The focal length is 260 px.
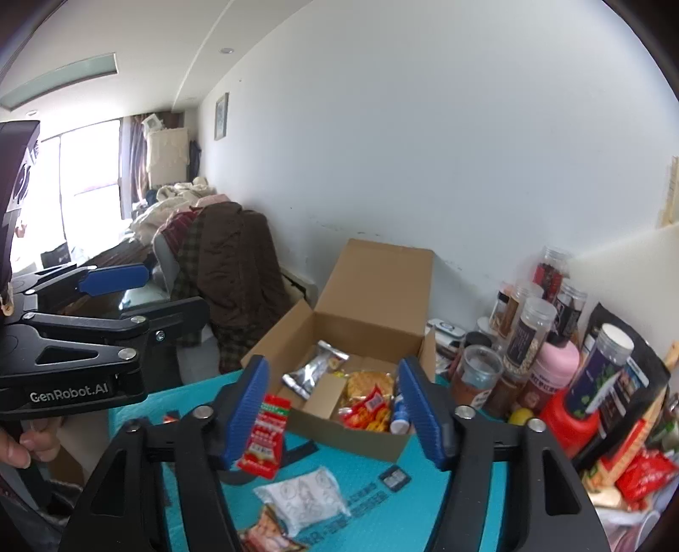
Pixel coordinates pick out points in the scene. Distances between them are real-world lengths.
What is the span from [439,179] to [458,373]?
436 mm

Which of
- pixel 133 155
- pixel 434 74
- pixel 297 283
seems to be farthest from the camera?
pixel 133 155

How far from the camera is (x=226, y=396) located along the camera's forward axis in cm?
8.4

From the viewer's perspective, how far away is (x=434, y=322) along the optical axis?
61.6 cm

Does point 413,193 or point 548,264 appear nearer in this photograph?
point 548,264

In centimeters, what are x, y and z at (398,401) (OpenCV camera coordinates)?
(10.0, 17.6, 37.6)

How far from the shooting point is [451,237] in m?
0.571

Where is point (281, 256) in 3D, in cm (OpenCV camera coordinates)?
(-25.9, -15.9, 125.4)

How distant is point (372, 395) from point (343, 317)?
186 millimetres

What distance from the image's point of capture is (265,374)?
11.3cm

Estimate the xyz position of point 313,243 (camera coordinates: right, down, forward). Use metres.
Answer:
(-0.083, -0.182, 1.020)

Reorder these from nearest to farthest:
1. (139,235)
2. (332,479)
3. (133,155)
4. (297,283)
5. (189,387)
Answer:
(332,479) → (189,387) → (297,283) → (139,235) → (133,155)

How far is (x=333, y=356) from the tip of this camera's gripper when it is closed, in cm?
38.0

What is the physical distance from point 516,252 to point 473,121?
1.000 ft

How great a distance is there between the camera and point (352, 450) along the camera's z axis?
0.334 m

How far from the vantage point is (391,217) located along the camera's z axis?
70.0 centimetres

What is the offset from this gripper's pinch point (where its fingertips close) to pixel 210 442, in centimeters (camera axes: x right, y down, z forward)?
(-3.9, 1.0, -6.6)

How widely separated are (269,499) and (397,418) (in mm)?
209

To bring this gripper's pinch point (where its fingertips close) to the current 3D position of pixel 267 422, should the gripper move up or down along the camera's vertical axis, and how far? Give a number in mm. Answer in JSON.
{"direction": "down", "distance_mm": 146}

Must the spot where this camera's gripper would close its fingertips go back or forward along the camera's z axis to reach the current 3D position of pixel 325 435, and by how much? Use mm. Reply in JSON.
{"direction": "forward", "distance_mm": 201}

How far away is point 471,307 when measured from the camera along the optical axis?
22.48 inches

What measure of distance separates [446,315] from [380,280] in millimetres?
214

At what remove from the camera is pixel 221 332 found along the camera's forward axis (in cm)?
88.4

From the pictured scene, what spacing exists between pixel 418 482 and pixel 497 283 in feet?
1.432

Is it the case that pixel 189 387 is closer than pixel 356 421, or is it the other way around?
pixel 356 421

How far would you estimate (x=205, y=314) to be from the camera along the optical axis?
0.424ft
